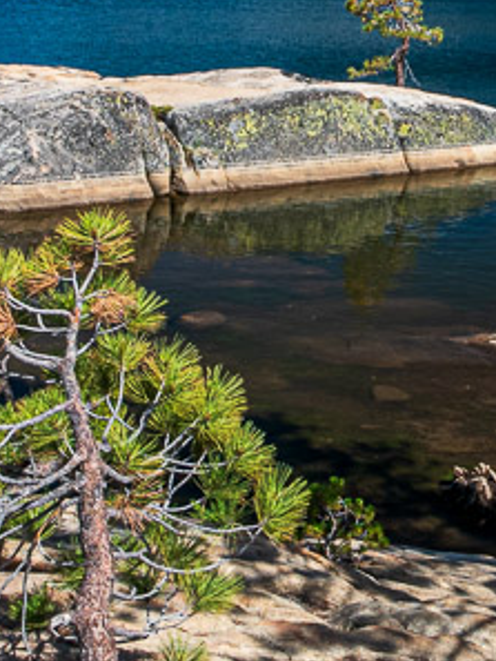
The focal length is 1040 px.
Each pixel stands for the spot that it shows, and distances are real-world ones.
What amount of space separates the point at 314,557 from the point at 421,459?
217 inches

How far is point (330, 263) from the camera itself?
27836mm

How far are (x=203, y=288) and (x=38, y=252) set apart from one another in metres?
18.8

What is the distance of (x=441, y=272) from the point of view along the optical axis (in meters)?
27.3

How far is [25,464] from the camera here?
768 cm

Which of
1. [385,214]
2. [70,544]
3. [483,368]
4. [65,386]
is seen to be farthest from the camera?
[385,214]

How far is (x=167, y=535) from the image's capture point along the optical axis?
7223 millimetres

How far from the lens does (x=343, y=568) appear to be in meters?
11.6

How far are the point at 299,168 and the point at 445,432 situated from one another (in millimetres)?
20070

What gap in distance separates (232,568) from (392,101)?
3085 centimetres

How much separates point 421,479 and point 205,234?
15730 mm

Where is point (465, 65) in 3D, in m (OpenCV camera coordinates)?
(13.85, -16.82, 64.27)

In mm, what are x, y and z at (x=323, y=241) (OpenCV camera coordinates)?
(2196, -2621, 30006)

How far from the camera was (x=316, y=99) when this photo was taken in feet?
123

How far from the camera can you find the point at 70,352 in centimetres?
620

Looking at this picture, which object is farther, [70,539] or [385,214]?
[385,214]

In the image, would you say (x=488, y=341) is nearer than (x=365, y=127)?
Yes

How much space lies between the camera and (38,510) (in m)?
6.57

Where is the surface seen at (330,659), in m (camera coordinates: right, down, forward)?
(0.64, 2.53, 8.44)

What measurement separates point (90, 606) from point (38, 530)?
2.43 ft

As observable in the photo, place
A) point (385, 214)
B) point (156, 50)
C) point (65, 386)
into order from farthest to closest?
point (156, 50), point (385, 214), point (65, 386)

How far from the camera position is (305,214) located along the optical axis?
3288 cm
